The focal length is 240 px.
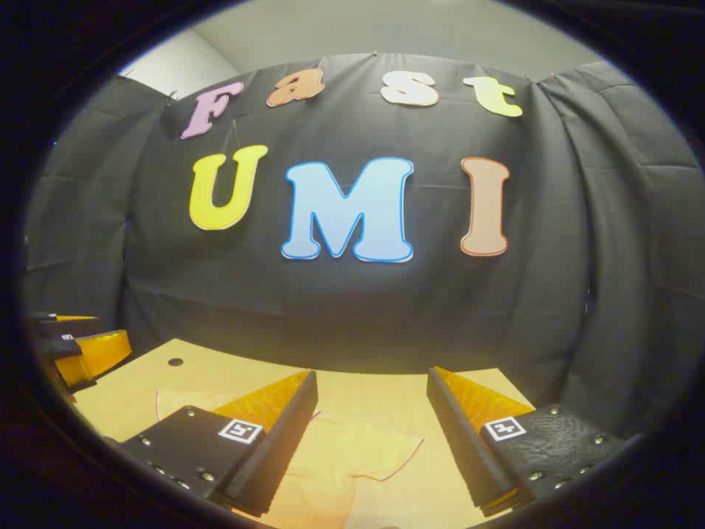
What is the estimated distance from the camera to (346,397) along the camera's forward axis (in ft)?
1.599

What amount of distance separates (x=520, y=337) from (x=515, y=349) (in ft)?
0.153

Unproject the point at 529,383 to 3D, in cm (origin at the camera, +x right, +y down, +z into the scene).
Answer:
(57.5, 44.8, 51.7)

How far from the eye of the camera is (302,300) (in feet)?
2.081

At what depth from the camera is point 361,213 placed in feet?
2.023

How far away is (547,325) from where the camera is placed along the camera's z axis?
534 mm

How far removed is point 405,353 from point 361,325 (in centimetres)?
15.7

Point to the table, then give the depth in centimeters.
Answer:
(371, 389), 52.3 centimeters

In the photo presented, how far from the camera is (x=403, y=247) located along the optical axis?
1.981 feet

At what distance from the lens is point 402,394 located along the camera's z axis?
49.7 cm

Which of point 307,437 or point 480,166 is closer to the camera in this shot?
point 307,437

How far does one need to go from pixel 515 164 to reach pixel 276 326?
3.066 ft

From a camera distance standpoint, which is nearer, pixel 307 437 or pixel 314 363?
pixel 307 437

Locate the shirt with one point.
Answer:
(328,477)

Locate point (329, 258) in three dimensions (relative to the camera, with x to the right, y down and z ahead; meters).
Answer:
(-0.062, -0.019, 0.631)

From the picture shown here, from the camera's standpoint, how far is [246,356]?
671mm

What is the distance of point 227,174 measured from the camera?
0.684 m

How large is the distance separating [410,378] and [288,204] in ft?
2.164
